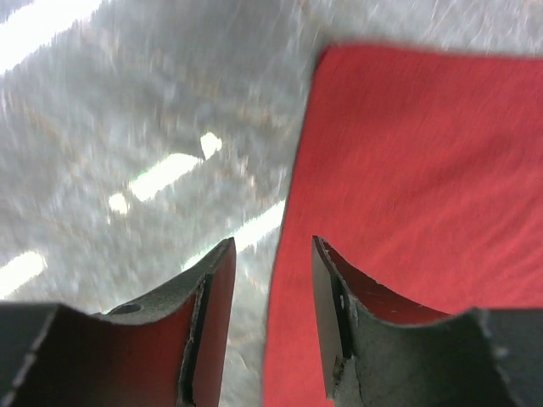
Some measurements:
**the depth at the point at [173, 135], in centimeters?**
16.7

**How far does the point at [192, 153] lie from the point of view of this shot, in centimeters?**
17.5

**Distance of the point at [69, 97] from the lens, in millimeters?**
144

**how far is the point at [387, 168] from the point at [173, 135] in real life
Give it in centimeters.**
14.2

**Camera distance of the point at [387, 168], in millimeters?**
228

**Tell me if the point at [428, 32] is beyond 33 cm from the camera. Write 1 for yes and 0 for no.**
0

